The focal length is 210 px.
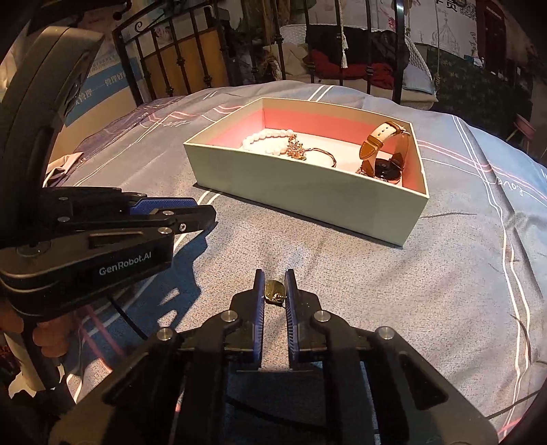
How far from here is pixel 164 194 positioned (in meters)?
0.20

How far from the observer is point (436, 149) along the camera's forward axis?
216 millimetres

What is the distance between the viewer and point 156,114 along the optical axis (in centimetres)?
44.8

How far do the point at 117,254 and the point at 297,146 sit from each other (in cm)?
21.5

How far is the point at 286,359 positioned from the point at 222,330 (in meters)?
0.05

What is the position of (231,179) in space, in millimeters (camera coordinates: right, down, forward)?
(-34, -35, 171)

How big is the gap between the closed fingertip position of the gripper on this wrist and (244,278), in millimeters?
19

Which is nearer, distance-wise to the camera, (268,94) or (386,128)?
(386,128)

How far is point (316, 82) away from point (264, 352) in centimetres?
134.1

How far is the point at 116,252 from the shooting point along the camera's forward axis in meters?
0.06

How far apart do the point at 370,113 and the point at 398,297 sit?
19.9 cm

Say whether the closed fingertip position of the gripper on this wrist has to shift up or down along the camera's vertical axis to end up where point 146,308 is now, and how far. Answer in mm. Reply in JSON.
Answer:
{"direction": "down", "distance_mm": 22}

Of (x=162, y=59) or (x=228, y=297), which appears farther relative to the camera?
(x=162, y=59)

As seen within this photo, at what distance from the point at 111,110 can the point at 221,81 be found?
58.7 cm

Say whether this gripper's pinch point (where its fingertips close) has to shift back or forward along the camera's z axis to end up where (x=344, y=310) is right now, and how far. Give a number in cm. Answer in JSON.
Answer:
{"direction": "back", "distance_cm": 2.0}

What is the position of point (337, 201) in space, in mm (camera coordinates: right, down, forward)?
(44, -13, 136)

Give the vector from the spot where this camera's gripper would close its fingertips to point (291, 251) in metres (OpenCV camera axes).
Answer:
(0.012, -0.017, 0.012)

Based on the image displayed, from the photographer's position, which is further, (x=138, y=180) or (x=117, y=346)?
(x=138, y=180)

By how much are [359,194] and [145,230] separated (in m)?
0.12

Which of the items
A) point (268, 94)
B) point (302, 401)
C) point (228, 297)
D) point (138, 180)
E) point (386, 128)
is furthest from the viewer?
point (268, 94)

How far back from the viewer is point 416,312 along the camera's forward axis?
9.5 cm

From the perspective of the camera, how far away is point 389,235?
5.22 inches

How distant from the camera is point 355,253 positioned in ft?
0.44

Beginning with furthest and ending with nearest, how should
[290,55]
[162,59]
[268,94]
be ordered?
[290,55] → [162,59] → [268,94]

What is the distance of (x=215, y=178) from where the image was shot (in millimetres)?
181

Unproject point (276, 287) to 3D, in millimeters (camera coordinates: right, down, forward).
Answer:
(2, 40, 123)

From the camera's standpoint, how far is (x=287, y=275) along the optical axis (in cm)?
11.5
